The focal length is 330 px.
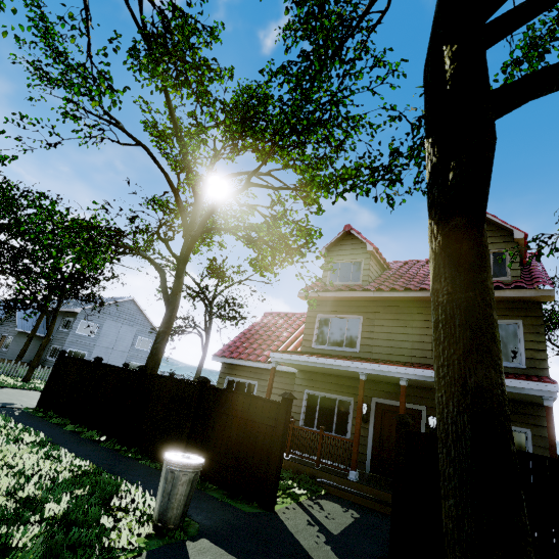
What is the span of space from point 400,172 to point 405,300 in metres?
5.30

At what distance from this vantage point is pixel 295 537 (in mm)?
5839

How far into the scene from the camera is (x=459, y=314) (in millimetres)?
2839

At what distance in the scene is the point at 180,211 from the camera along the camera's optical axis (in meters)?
17.7

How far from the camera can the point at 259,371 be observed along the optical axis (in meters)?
15.3

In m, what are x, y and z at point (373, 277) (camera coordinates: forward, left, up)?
(13.47, -3.93, 0.11)

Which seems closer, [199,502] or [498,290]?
[199,502]

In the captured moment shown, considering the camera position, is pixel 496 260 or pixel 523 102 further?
pixel 496 260

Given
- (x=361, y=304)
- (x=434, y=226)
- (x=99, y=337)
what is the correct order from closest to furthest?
(x=434, y=226)
(x=361, y=304)
(x=99, y=337)

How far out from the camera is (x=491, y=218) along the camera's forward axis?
10.9 m

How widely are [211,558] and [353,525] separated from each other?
336cm

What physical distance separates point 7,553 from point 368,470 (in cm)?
919

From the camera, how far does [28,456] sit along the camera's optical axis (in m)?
6.95

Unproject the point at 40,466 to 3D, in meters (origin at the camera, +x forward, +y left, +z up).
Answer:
(6.89, 4.78, -3.73)

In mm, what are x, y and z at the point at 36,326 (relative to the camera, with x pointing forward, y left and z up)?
(26159, 18780, -3582)

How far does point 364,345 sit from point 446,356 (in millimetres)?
9571

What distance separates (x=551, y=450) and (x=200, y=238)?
20331mm

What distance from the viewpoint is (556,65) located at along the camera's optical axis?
13.1 ft

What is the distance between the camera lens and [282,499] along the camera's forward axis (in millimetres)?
7604

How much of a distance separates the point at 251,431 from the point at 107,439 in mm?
5493

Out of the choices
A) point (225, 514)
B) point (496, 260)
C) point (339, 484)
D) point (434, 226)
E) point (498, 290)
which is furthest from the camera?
point (496, 260)

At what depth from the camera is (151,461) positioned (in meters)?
8.88

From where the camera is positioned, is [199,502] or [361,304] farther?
[361,304]
